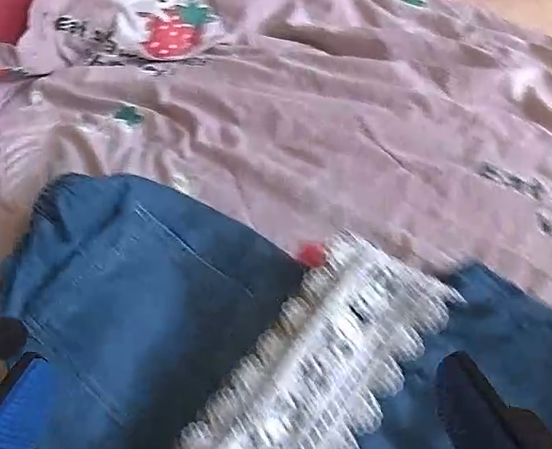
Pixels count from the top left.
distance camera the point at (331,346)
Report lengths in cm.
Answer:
The point at (331,346) sits 22.0cm from the camera.
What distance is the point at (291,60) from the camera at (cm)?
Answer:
Seen from the camera, the point at (291,60) lies at a depth of 51.6cm.
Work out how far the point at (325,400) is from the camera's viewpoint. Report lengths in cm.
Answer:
The point at (325,400) lies at roughly 20.5cm from the camera.
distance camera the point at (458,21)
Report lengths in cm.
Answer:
In camera coordinates, the point at (458,21) has a depth of 58.0cm.
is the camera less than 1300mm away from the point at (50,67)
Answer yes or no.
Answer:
Yes.
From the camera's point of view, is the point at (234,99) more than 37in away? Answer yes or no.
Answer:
No.
